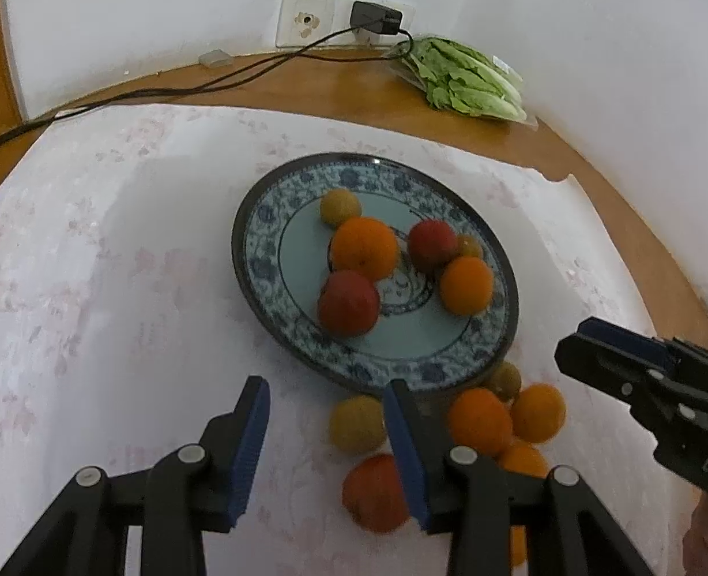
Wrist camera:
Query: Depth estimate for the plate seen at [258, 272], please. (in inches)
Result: 6.9 inches
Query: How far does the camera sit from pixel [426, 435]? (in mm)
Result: 86 millimetres
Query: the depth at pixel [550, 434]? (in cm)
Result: 16.1 centimetres
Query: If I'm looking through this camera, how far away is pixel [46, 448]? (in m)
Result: 0.102 metres
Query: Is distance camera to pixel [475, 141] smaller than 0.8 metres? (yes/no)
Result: yes
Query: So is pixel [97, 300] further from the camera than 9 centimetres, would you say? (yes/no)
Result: yes
